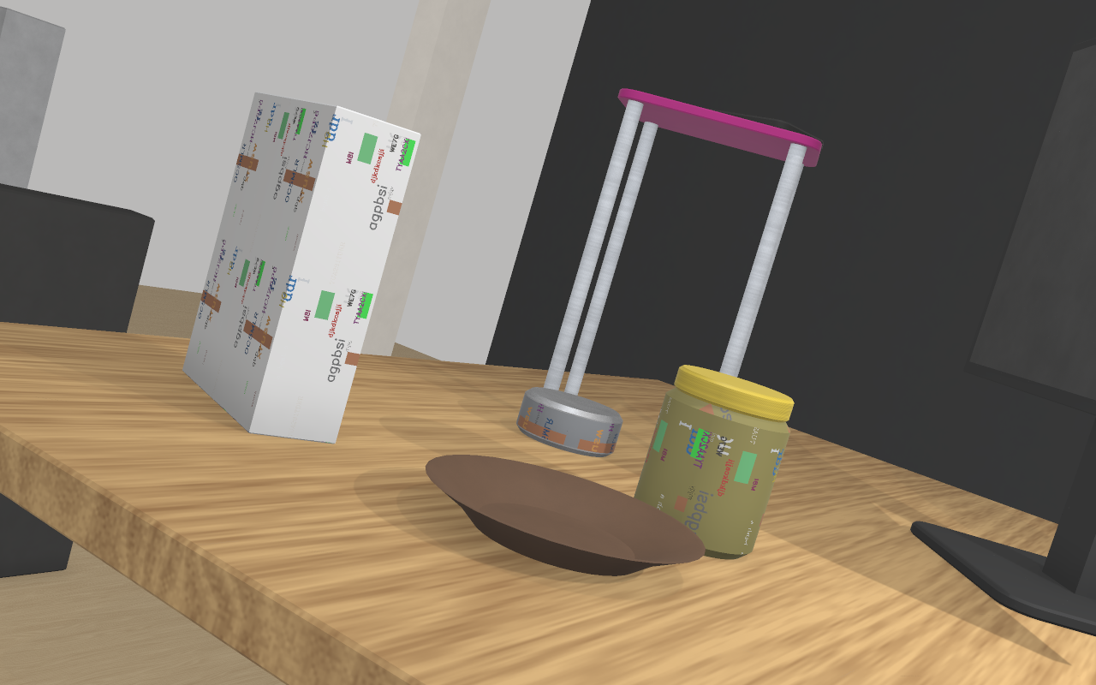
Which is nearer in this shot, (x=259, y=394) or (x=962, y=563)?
(x=259, y=394)

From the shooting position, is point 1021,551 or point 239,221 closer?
point 239,221

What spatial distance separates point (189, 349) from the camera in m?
0.74

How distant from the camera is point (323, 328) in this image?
0.65 m

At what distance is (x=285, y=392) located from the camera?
64.5cm

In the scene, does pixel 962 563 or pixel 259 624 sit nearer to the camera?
pixel 259 624

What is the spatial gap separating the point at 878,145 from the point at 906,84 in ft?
0.76

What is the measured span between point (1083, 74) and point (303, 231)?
0.82 m

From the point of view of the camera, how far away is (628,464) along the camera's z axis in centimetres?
88.8

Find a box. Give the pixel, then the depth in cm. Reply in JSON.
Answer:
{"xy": [298, 265], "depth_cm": 63.0}

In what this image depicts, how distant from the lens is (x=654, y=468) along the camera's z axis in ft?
2.23

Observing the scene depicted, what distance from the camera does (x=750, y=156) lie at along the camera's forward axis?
14.674 ft

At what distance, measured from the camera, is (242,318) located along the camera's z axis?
2.219ft

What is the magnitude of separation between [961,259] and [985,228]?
0.12m

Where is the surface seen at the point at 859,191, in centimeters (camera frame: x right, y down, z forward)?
(114.0, -55.4, 396.0)

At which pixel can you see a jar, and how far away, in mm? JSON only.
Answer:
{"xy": [716, 457], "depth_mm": 655}

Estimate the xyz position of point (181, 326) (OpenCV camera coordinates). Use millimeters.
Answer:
(-1674, -72, 4943)

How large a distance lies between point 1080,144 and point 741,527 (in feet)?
1.99

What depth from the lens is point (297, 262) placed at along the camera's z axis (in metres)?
0.63
